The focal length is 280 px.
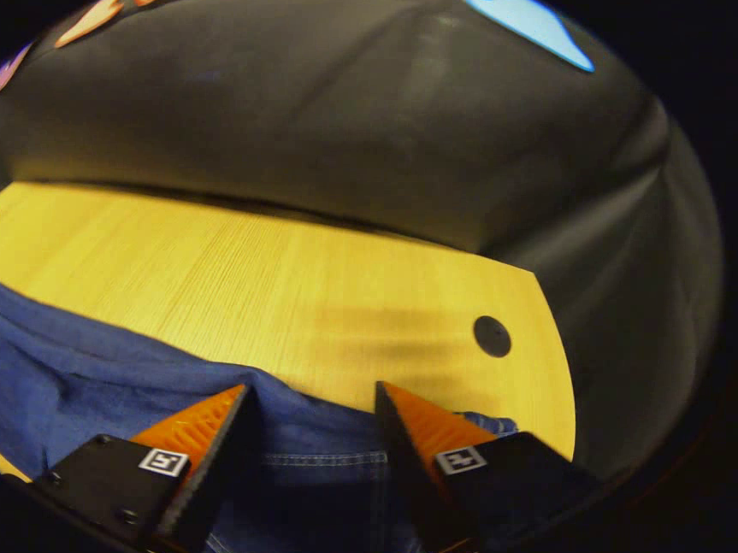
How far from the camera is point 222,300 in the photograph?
0.188 metres

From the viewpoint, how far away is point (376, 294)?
243 millimetres

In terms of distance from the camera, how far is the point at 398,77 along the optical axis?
135 millimetres

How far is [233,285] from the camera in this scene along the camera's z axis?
0.657 feet

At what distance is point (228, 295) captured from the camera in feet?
0.635

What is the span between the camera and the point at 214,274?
201mm

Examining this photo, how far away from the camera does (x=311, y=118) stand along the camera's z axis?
0.168 m

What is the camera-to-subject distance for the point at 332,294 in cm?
22.7
